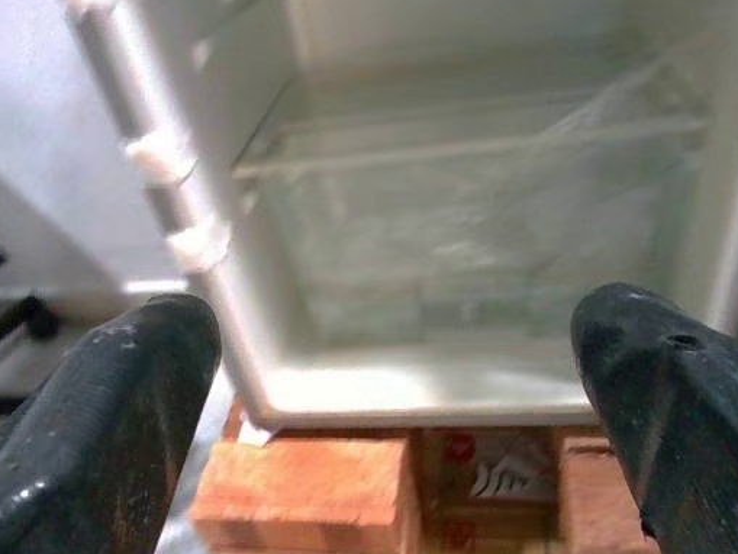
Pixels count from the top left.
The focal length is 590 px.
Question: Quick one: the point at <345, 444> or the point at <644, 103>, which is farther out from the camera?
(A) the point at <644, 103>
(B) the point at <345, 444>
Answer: B

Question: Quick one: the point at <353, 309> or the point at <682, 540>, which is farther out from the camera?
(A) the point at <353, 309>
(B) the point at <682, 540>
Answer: A

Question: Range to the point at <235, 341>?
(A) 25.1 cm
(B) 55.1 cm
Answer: B

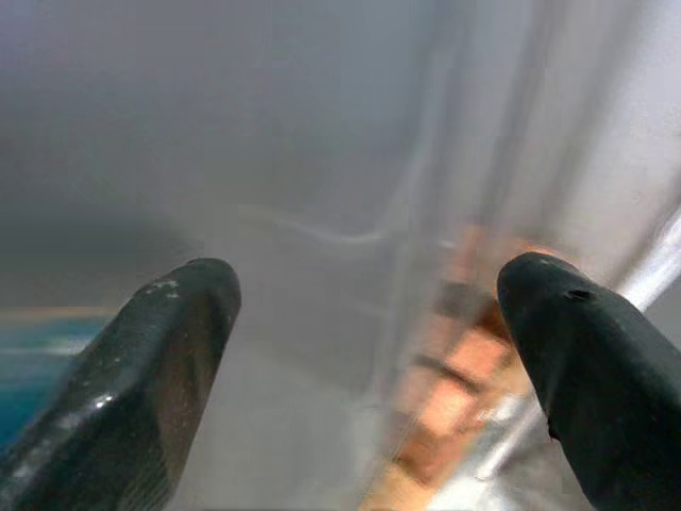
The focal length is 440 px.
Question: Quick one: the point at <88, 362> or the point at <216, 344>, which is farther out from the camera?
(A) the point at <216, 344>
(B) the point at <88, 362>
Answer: A

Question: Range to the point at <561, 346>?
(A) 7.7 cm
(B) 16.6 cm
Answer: A

